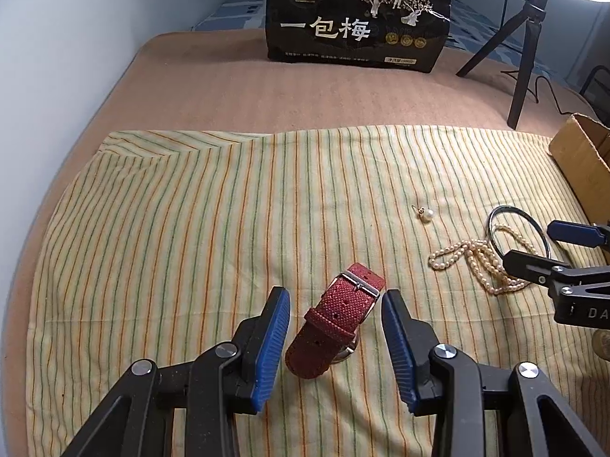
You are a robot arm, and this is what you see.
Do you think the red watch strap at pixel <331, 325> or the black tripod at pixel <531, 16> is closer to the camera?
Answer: The red watch strap, I think.
